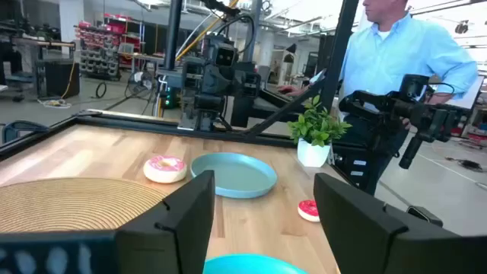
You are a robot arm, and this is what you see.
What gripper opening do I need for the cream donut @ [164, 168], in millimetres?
51
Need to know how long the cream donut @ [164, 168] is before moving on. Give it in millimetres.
75
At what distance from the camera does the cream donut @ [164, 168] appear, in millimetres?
437
